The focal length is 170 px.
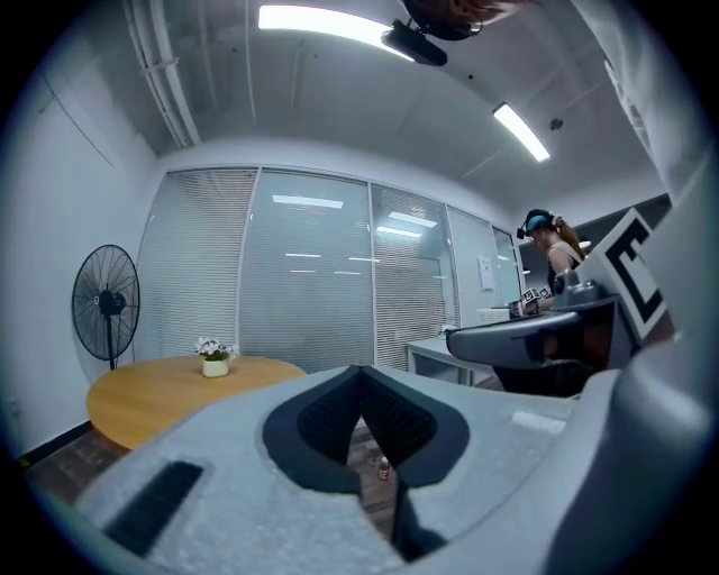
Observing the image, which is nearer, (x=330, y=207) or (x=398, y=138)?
(x=330, y=207)

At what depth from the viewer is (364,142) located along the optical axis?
1.753 metres

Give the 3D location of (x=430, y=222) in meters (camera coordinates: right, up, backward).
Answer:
(0.869, 0.738, -1.894)

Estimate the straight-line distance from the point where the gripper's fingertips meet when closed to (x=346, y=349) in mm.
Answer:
1324

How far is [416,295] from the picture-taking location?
164.7 cm

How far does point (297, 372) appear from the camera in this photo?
2.651 feet

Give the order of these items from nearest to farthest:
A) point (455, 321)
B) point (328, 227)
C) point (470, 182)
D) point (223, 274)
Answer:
point (223, 274)
point (328, 227)
point (455, 321)
point (470, 182)

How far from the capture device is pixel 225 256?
111.9 centimetres

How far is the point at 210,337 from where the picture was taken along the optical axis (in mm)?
1000

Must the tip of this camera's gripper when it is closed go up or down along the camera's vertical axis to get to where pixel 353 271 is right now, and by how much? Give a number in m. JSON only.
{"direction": "up", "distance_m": 0.163}

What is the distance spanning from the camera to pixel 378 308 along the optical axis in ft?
4.862

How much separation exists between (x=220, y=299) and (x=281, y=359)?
652 mm

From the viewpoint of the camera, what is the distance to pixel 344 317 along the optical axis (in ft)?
4.495

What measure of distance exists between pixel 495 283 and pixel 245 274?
125.19 inches

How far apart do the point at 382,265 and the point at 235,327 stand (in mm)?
1334

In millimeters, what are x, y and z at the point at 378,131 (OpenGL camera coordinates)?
(262, 2083, -1853)

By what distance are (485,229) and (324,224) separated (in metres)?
2.594

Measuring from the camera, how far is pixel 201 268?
104.0cm

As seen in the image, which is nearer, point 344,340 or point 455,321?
point 344,340

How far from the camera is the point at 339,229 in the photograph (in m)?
1.478

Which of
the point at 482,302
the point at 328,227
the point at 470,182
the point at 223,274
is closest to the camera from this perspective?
the point at 223,274

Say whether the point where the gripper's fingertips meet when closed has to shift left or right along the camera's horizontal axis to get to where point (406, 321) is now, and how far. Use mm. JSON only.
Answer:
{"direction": "right", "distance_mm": 442}

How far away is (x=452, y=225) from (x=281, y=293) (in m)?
2.167

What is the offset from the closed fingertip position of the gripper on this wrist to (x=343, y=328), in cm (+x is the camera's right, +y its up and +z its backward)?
(-13.6, -31.2, -124.2)

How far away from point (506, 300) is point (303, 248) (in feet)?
10.131

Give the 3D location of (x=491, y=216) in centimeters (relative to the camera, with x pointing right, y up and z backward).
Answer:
(241.5, 123.5, -250.7)
